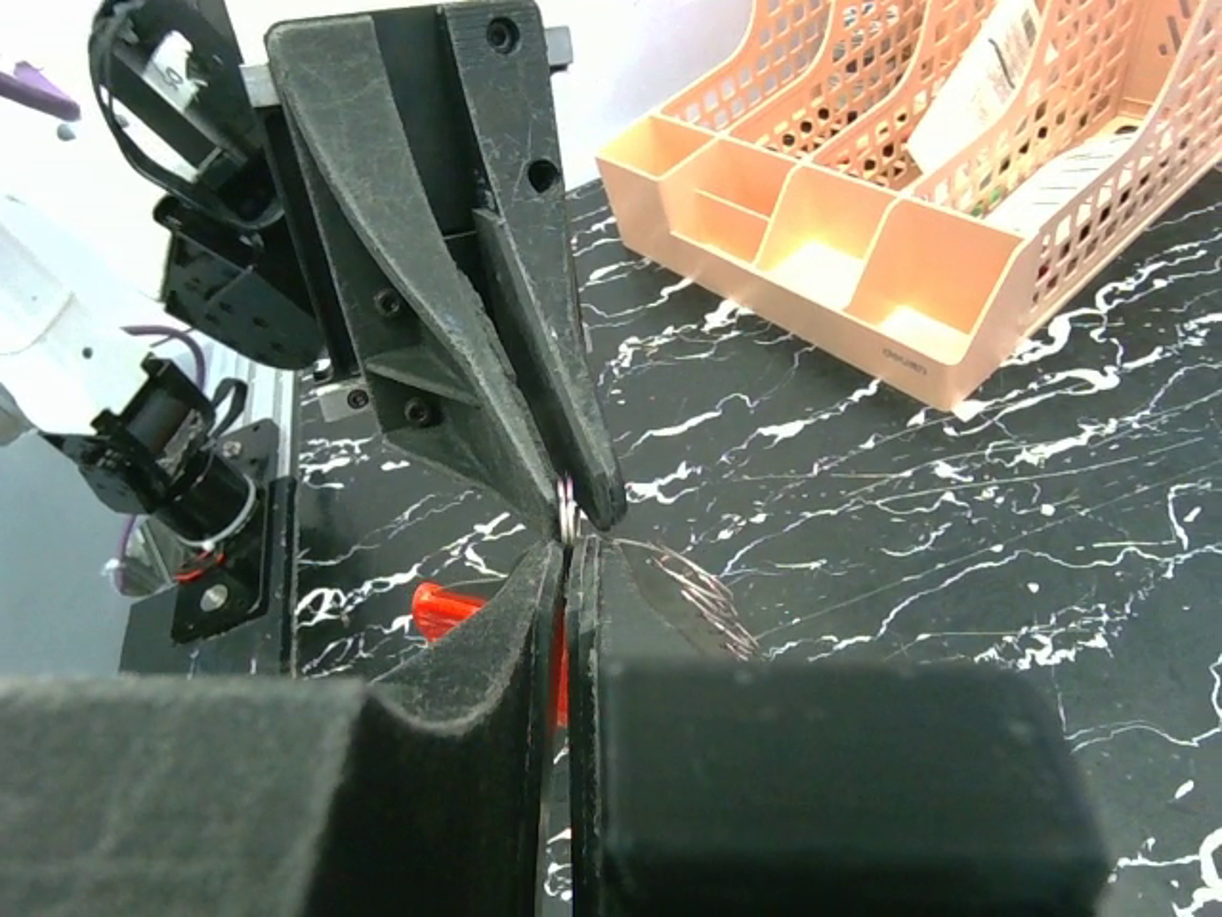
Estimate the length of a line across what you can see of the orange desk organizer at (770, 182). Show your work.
True size ≈ 39.3 cm
Opposite edges: (611, 204), (1171, 204)
Apparent size = 1171 − 611 = 560 px
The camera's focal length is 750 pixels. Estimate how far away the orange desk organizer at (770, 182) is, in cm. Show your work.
Depth = focal length × true size ÷ apparent size = 750 × 39.3 ÷ 560 = 52.6 cm
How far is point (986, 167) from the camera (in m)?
0.498
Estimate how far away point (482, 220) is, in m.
0.171
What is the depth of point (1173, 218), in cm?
49.8
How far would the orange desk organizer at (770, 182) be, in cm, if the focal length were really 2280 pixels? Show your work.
Depth = focal length × true size ÷ apparent size = 2280 × 39.3 ÷ 560 = 160.0 cm
